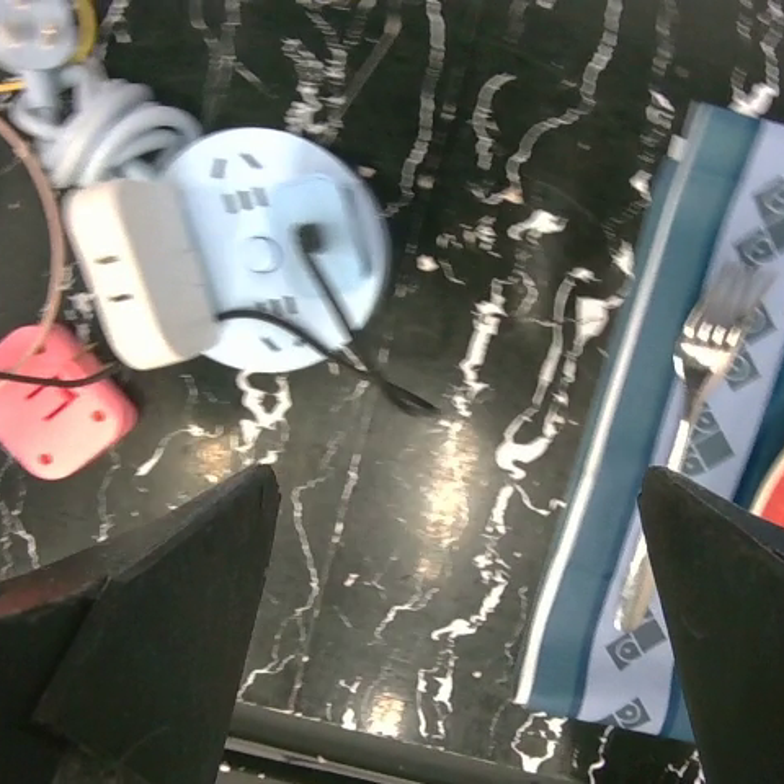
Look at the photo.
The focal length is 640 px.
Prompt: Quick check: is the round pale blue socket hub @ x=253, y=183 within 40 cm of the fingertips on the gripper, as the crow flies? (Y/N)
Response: Y

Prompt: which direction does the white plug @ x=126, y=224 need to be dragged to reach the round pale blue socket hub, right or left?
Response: right

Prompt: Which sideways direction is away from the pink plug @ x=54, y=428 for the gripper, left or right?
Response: right

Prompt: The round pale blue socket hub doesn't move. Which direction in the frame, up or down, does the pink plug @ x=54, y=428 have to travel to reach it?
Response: up

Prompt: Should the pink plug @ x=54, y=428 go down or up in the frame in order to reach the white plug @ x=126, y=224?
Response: up

